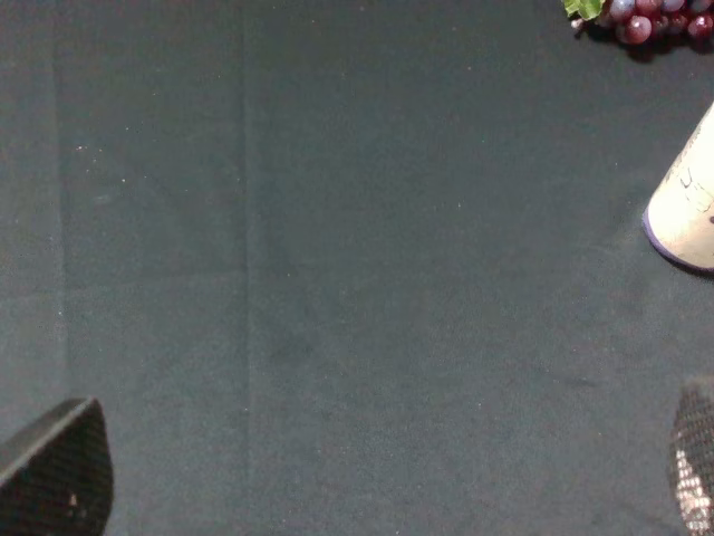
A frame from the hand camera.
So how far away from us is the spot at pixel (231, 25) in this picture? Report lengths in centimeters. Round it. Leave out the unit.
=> 49
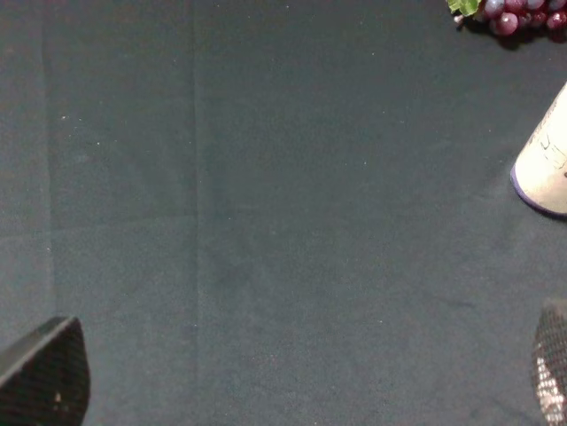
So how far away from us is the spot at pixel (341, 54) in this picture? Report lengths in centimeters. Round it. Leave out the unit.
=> 48
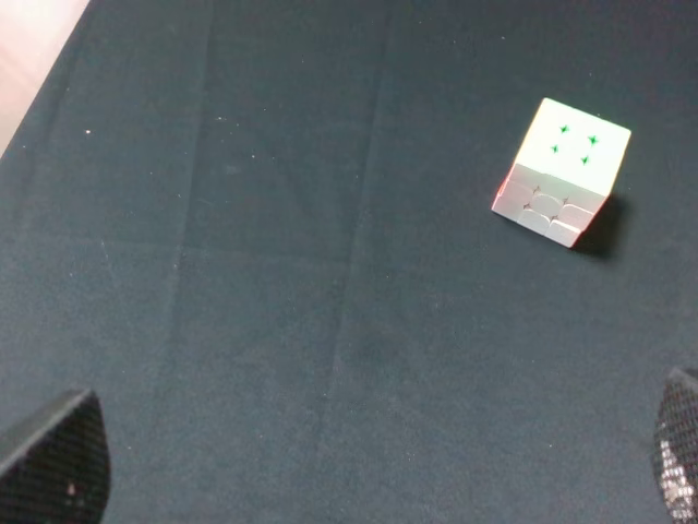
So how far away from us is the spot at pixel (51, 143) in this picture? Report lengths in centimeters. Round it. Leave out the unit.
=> 42
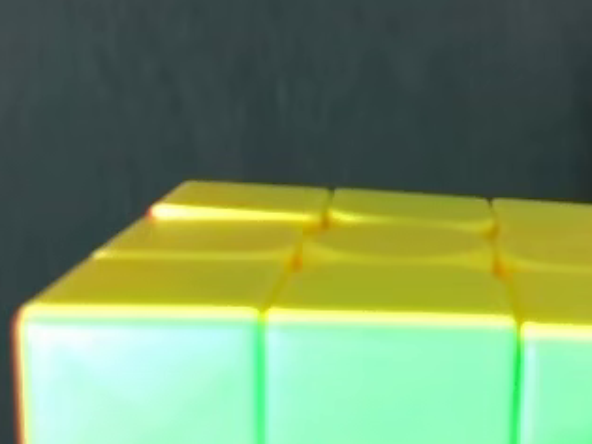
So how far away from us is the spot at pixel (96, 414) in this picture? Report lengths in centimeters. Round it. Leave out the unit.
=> 9
